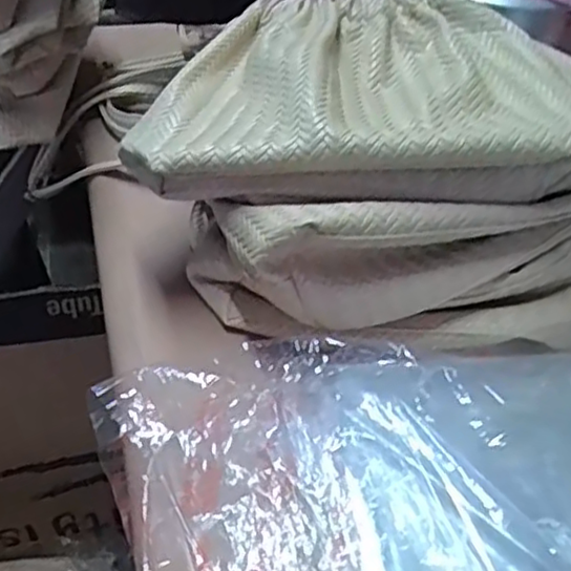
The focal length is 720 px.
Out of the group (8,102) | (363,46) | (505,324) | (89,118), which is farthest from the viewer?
(89,118)

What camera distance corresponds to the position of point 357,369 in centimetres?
45.1

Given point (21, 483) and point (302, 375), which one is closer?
point (302, 375)

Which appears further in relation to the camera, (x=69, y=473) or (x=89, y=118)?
(x=69, y=473)

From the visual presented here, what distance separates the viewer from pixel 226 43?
0.559 m

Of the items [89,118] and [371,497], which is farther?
[89,118]

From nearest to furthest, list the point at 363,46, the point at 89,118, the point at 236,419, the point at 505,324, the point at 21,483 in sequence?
the point at 236,419 → the point at 505,324 → the point at 363,46 → the point at 89,118 → the point at 21,483

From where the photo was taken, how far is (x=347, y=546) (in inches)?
14.66

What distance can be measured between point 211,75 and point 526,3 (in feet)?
1.542

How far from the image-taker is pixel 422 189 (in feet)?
1.545

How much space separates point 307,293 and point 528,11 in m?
0.574

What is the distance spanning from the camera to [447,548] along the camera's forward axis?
0.363 meters

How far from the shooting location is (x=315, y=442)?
0.420 metres

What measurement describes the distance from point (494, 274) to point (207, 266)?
20.5 centimetres

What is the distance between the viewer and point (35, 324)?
749mm

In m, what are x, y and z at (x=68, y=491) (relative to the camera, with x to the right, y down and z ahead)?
(-0.297, 0.282, 0.963)

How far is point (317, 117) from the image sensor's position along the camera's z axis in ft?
1.462

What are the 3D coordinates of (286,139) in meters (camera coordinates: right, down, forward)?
(0.000, -0.090, 0.444)

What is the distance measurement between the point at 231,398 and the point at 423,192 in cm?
18.3

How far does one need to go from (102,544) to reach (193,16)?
754 millimetres

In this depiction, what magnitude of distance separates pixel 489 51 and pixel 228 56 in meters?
0.194

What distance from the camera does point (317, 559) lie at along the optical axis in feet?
1.208

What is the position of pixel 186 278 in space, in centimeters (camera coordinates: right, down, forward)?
(-7.6, -0.5, 54.8)
